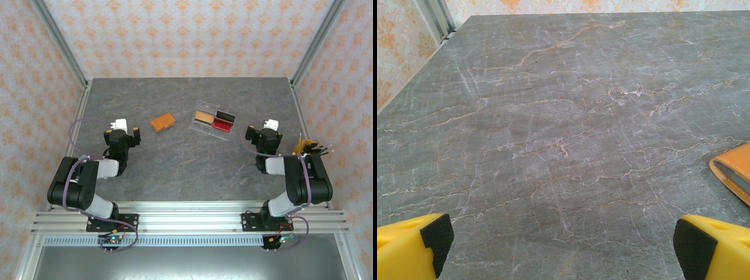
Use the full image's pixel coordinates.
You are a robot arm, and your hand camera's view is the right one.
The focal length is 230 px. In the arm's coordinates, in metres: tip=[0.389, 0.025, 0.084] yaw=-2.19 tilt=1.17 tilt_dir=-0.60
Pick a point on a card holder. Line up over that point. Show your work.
Card holder: pixel (733, 169)
Where the gripper would land: (569, 268)
Error right in the image ~ 0.123 m
Error up in the image ~ 0.060 m
Image right, in the arm's axes = (cos(yaw), sin(yaw)) = (cos(-2.19), sin(-2.19)) = (-0.580, -0.814)
Image up, in the arm's axes = (-sin(yaw), cos(yaw)) = (0.814, -0.580)
Move = error right * image right + error up * image up = 0.123 * (-0.580, -0.814) + 0.060 * (0.814, -0.580) = (-0.023, -0.135) m
New position = tip + move = (0.389, 0.025) + (-0.023, -0.135) = (0.366, -0.110) m
Distance to move = sqrt((-0.023)**2 + (-0.135)**2) = 0.137 m
Lined up to begin with (within 0.02 m)? 0.137 >= 0.02, so no
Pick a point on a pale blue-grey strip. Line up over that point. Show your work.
Pale blue-grey strip: pixel (742, 180)
Where the gripper would land: (569, 268)
Error right in the image ~ 0.134 m
Error up in the image ~ 0.057 m
Image right, in the arm's axes = (cos(yaw), sin(yaw)) = (cos(-2.19), sin(-2.19)) = (-0.580, -0.814)
Image up, in the arm's axes = (-sin(yaw), cos(yaw)) = (0.814, -0.580)
Move = error right * image right + error up * image up = 0.134 * (-0.580, -0.814) + 0.057 * (0.814, -0.580) = (-0.031, -0.142) m
New position = tip + move = (0.389, 0.025) + (-0.031, -0.142) = (0.358, -0.117) m
Distance to move = sqrt((-0.031)**2 + (-0.142)**2) = 0.145 m
Lined up to begin with (within 0.02 m)? 0.145 >= 0.02, so no
